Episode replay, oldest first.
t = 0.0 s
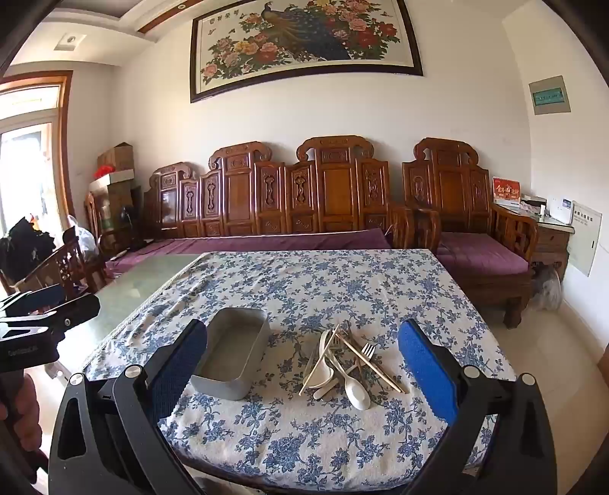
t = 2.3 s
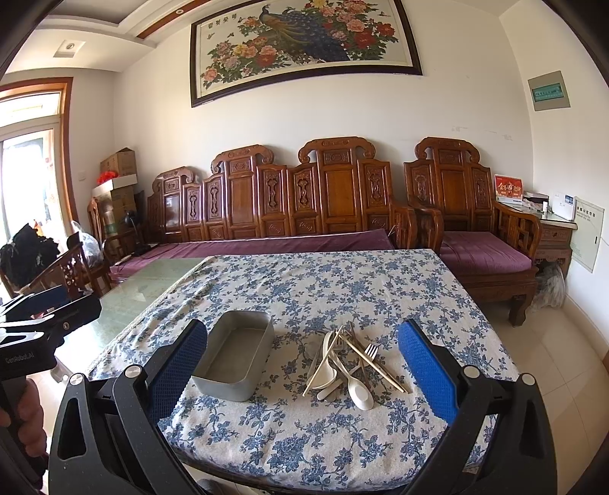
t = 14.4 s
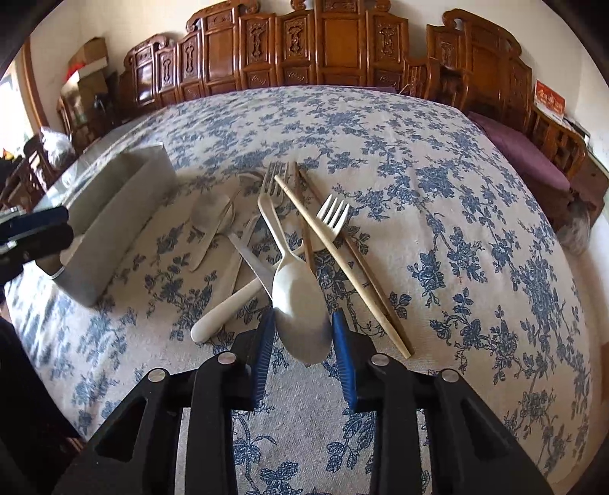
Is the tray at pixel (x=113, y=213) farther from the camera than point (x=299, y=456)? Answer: yes
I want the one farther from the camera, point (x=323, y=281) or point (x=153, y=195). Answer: point (x=153, y=195)
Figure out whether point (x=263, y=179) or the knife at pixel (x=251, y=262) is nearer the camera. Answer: the knife at pixel (x=251, y=262)
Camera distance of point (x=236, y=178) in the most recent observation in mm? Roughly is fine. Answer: 252 millimeters
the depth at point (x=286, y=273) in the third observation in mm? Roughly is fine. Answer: 128 millimeters
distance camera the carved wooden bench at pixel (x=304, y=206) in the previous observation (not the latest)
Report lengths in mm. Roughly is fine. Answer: 1566 millimeters
